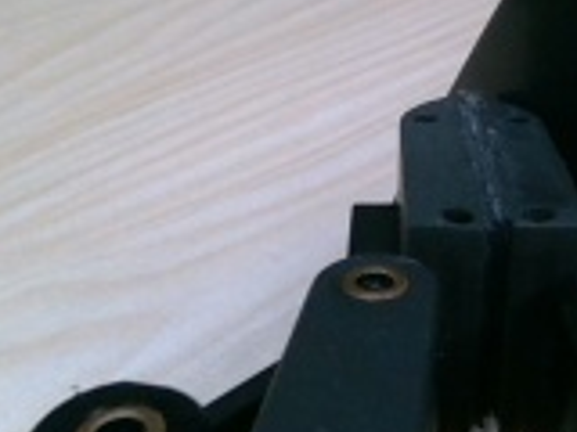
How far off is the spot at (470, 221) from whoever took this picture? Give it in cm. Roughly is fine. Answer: ~8cm
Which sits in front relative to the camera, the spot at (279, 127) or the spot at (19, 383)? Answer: the spot at (19, 383)
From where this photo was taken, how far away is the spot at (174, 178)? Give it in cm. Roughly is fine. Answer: ~27cm
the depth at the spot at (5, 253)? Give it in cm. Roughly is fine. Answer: ~25cm
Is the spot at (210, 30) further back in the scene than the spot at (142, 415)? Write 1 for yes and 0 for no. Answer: 1
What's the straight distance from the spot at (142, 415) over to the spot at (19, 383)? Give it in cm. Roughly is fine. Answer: ~18cm
